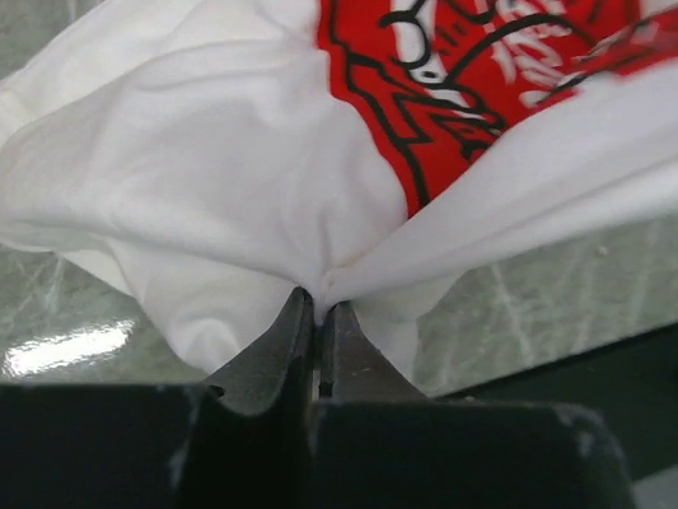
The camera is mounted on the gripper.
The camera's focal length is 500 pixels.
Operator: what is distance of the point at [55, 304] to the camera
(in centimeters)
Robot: 28.0 cm, roughly.
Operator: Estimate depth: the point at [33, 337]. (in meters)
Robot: 0.279 m.
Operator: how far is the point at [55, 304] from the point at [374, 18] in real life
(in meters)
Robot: About 0.241 m.
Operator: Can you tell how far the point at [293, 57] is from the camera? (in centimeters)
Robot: Approximately 25.8 cm.
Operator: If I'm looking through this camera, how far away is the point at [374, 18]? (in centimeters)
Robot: About 27.7 cm.
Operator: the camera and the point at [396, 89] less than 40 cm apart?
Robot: yes
